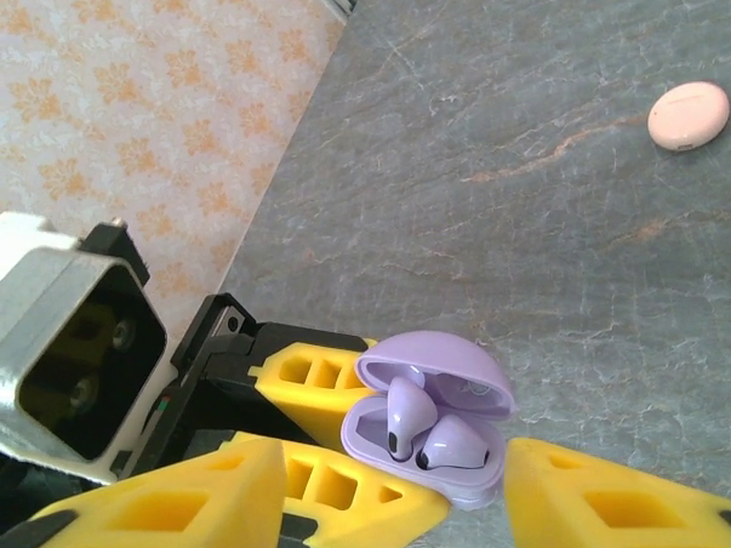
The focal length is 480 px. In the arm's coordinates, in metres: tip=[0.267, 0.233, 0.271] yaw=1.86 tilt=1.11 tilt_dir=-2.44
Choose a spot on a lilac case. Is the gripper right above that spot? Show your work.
Lilac case: at (467, 384)
Spot straight below the gripper: (494, 478)
Error right in the picture: about -0.003 m
Error up in the picture: about 0.024 m
Picture right, in the arm's axes = (cos(yaw), sin(yaw)) = (cos(1.86), sin(1.86)) = (-0.285, 0.958)
Picture up, in the arm's axes = (-sin(yaw), cos(yaw)) = (-0.958, -0.285)
Move = error right * picture right + error up * picture up = -0.003 * (-0.285, 0.958) + 0.024 * (-0.958, -0.285) = (-0.022, -0.010) m
Goal = tip + move = (0.267, 0.233) + (-0.022, -0.010) = (0.245, 0.223) m
Length of the move = sqrt((-0.022)^2 + (-0.010)^2) = 0.024 m
Lined up (within 0.02 m)? 0.024 >= 0.02, so no
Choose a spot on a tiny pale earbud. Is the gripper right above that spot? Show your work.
Tiny pale earbud: at (413, 415)
Spot straight below the gripper: (494, 478)
Error right in the picture: about -0.013 m
Error up in the picture: about 0.014 m
Picture right, in the arm's axes = (cos(yaw), sin(yaw)) = (cos(1.86), sin(1.86)) = (-0.285, 0.958)
Picture up, in the arm's axes = (-sin(yaw), cos(yaw)) = (-0.958, -0.285)
Move = error right * picture right + error up * picture up = -0.013 * (-0.285, 0.958) + 0.014 * (-0.958, -0.285) = (-0.010, -0.016) m
Goal = tip + move = (0.267, 0.233) + (-0.010, -0.016) = (0.257, 0.217) m
Length of the move = sqrt((-0.010)^2 + (-0.016)^2) = 0.019 m
Lined up (within 0.02 m)? 0.019 < 0.02, so yes
